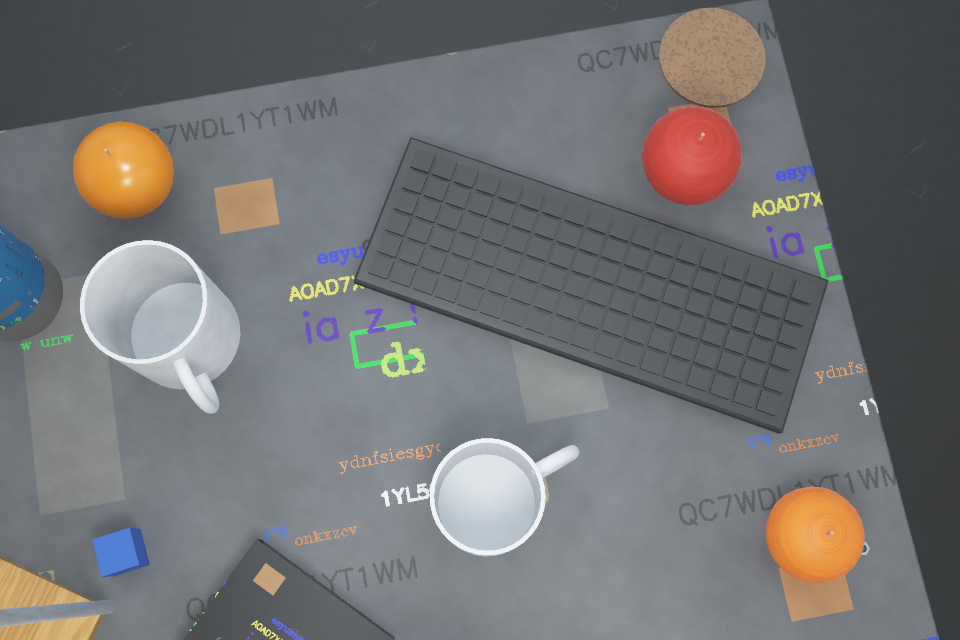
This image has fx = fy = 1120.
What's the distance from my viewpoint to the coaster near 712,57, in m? 0.949 meters.
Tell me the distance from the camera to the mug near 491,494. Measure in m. 0.869 meters.
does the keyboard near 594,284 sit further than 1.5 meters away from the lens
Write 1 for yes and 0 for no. 0
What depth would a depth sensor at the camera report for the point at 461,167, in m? 0.913 meters.
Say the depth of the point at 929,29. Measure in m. 1.741 meters.
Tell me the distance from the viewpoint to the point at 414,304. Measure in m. 0.902 meters.
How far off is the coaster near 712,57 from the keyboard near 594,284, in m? 0.228 meters.
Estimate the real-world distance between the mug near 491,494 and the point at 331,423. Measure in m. 0.138 meters.
